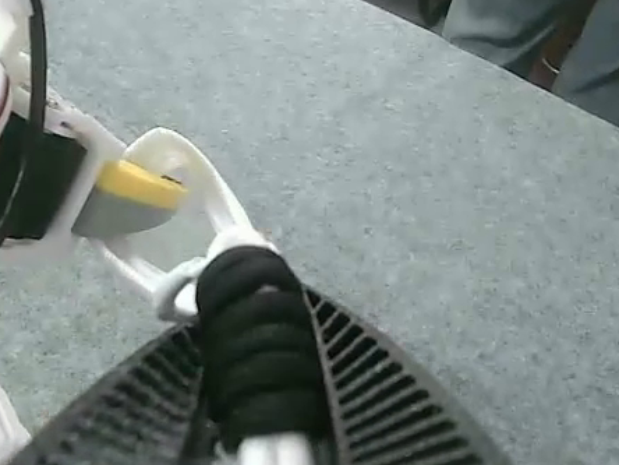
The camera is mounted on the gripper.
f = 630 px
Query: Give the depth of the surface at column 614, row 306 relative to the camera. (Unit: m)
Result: 0.435
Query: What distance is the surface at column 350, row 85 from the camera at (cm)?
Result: 59.6
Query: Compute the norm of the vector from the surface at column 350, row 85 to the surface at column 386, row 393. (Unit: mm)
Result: 522
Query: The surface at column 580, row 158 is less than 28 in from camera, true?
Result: yes
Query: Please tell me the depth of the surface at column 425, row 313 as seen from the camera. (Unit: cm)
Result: 42.9
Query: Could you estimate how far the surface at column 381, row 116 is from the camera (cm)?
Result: 56.6
